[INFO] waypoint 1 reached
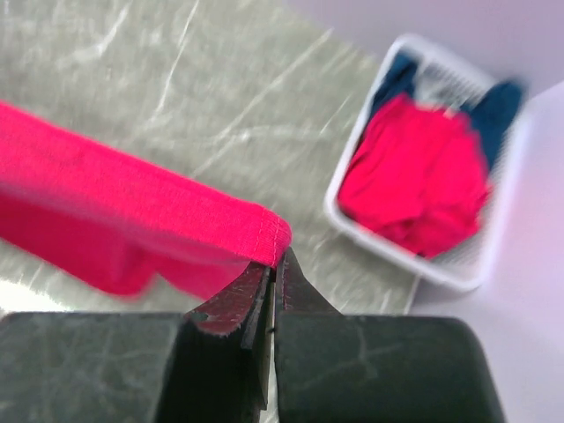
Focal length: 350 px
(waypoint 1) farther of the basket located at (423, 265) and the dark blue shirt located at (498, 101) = dark blue shirt
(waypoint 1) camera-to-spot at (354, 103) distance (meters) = 0.628
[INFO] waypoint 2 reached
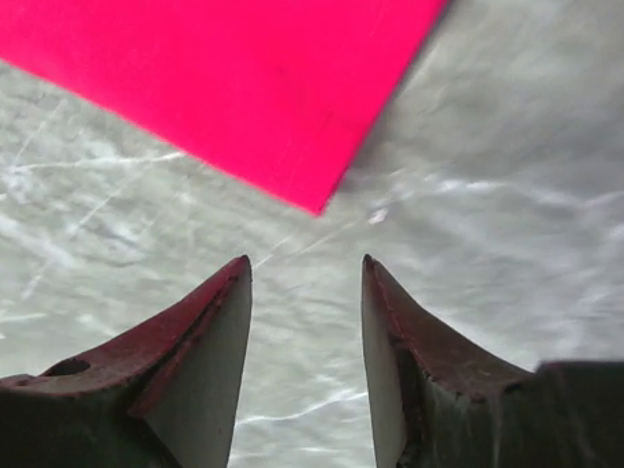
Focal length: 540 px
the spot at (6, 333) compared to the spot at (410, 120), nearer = spot at (410, 120)
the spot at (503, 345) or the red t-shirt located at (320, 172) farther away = spot at (503, 345)
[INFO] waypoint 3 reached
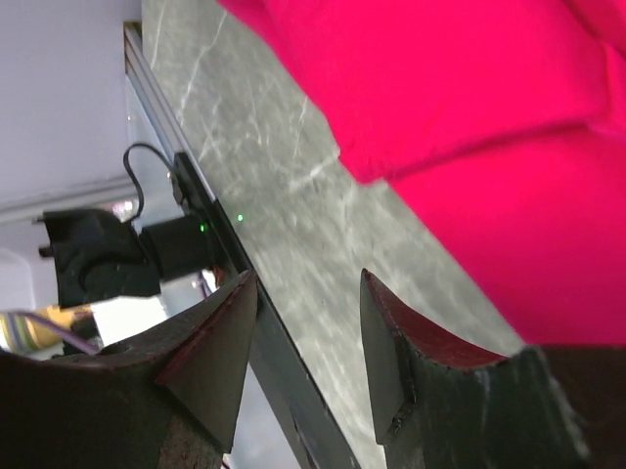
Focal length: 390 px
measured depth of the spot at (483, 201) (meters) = 0.136
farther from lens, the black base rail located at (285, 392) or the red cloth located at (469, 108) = black base rail
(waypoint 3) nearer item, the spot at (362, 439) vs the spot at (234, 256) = spot at (362, 439)
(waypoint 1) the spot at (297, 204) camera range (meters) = 0.565
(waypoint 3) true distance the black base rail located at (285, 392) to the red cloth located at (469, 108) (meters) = 0.324
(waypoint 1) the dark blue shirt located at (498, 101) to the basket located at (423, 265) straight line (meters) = 0.312
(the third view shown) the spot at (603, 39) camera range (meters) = 0.099
